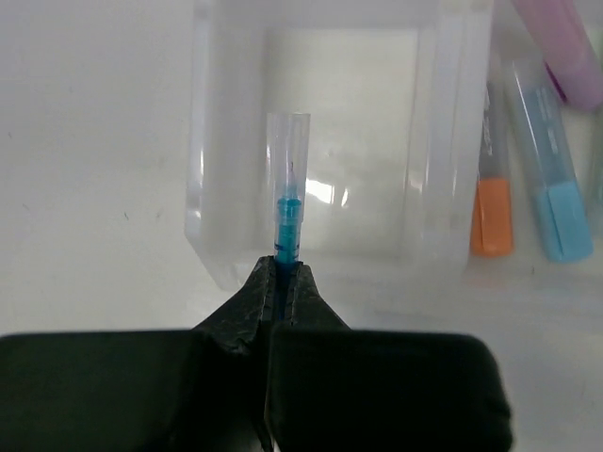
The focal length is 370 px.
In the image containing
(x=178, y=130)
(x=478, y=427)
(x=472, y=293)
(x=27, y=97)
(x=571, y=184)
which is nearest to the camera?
(x=478, y=427)

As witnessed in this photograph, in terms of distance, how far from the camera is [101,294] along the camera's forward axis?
0.921ft

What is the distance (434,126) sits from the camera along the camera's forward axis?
6.12 inches

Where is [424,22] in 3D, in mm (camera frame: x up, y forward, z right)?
(121, 213, 72)

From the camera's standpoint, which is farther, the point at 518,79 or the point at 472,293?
the point at 472,293

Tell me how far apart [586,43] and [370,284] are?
154mm

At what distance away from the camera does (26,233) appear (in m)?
0.288

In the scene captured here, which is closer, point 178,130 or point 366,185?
point 366,185

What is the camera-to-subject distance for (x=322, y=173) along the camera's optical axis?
0.242m

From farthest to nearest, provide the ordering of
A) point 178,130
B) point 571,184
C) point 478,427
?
point 178,130 → point 571,184 → point 478,427

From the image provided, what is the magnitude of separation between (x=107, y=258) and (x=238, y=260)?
127 millimetres

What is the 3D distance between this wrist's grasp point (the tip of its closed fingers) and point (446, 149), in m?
0.084

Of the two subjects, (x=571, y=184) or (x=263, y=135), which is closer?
(x=571, y=184)

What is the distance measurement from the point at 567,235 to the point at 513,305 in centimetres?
5.3

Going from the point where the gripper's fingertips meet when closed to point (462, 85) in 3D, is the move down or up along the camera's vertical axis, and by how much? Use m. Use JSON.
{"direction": "up", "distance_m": 0.076}

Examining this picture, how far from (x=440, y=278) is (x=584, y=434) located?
16.1 centimetres

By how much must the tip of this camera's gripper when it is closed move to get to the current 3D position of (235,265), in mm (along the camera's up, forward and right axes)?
(-4, 61, -32)

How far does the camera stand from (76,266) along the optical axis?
0.282 metres

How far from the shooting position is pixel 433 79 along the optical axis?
6.10 inches

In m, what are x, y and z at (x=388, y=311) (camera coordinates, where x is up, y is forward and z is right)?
(-0.053, 0.242, 0.057)

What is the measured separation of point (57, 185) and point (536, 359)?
0.356m

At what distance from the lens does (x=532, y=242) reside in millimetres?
218

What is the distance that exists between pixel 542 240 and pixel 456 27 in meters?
0.134

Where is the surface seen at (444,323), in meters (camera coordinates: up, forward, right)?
(-0.060, 0.236, 0.091)

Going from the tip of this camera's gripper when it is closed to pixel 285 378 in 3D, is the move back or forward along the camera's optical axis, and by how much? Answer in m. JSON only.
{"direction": "back", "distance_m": 0.118}

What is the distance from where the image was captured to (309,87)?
0.238m

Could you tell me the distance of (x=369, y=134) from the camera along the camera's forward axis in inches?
9.22
